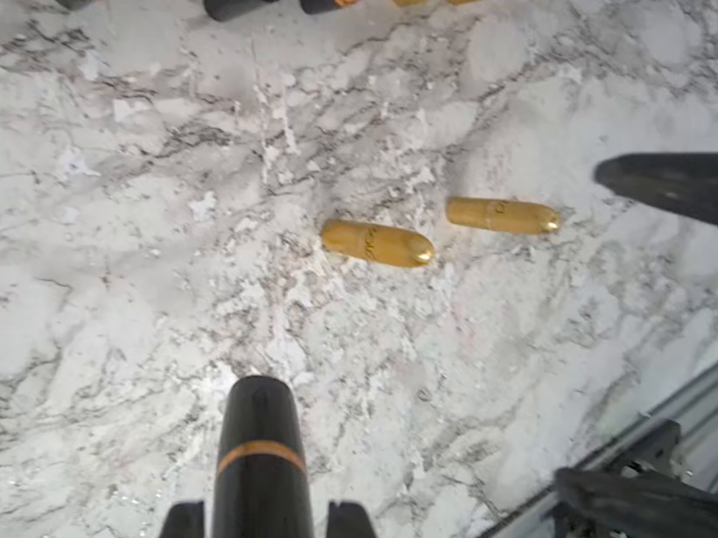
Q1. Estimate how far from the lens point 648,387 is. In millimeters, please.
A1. 643 millimeters

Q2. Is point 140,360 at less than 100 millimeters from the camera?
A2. Nope

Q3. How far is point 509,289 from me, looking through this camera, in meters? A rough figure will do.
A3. 0.47 meters

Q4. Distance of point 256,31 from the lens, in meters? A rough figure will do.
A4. 0.29 meters

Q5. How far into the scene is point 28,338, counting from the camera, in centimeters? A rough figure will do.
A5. 24 centimeters

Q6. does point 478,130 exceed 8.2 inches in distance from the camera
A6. Yep

